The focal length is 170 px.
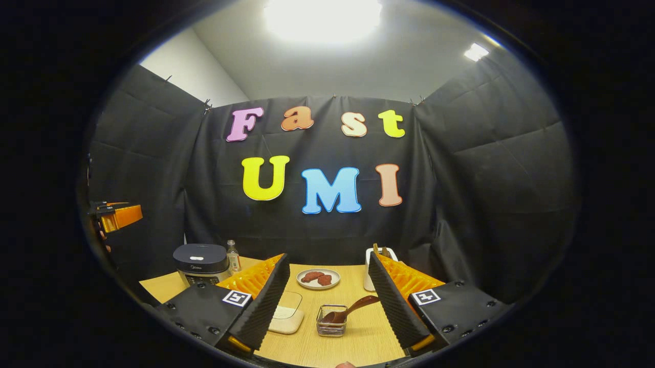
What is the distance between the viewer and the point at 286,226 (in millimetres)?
992

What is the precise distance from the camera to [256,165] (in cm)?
100.8

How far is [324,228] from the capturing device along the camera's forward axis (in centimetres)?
99.1

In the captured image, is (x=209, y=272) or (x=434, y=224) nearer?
(x=209, y=272)

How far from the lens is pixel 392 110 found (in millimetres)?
1137

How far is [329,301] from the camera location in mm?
472

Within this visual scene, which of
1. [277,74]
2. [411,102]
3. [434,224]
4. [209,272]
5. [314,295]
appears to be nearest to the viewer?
[209,272]

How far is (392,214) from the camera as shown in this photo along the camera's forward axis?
0.998 metres

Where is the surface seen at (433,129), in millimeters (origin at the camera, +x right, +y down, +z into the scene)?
(750, -475, 942)

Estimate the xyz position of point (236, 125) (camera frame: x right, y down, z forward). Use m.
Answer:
(-0.736, -0.552, 1.058)

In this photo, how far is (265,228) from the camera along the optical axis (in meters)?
0.987

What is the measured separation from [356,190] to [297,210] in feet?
1.317

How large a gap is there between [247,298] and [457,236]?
1.074 m

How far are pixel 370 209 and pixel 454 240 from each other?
0.604 m

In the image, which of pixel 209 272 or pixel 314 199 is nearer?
pixel 209 272

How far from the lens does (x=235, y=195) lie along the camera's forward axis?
1.004 meters

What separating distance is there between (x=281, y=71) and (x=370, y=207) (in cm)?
253.8

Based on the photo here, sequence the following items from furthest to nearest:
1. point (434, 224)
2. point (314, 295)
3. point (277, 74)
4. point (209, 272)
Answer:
point (277, 74), point (434, 224), point (314, 295), point (209, 272)

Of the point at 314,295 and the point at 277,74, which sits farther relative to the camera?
the point at 277,74

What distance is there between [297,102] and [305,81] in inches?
59.65

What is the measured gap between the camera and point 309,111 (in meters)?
1.093

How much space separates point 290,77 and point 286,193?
226.0cm

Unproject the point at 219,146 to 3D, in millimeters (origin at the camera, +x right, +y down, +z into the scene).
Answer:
(-850, -355, 1021)
